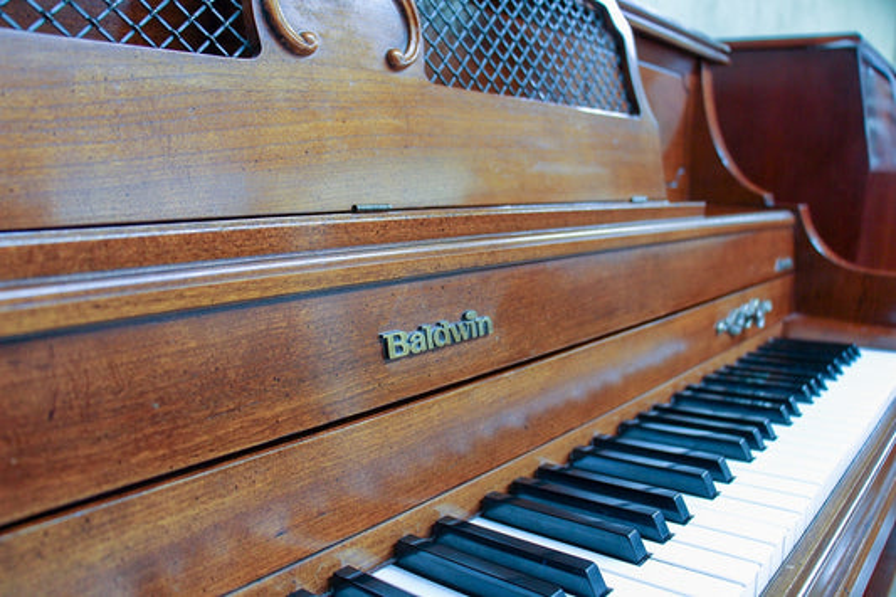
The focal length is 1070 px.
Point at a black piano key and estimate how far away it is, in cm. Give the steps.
Position in the image: (567, 527)
Edges: (483, 501), (646, 550)
Size in the image = sqrt((646 - 483)^2 + (550 - 501)^2) = 170 px
True size ≈ 7.8 cm
Distance = focal length * true size / size in the image = 1070 * 7.8 / 170 = 49.1 cm
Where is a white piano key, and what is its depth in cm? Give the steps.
Position in the image: (750, 515)
Edges: (685, 498), (797, 527)
Size in the image = sqrt((797 - 685)^2 + (527 - 498)^2) = 116 px
True size ≈ 5.6 cm
Distance = focal length * true size / size in the image = 1070 * 5.6 / 116 = 51.7 cm
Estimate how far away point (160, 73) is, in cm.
44.8
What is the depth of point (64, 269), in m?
0.376
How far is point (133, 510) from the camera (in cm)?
38.8
